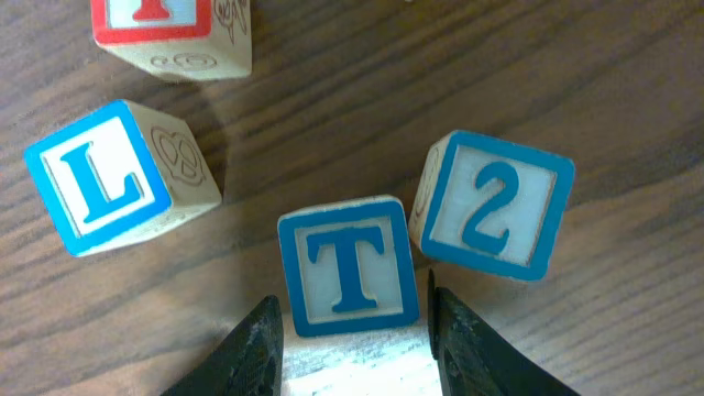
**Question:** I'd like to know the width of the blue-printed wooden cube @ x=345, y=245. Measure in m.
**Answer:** 0.029

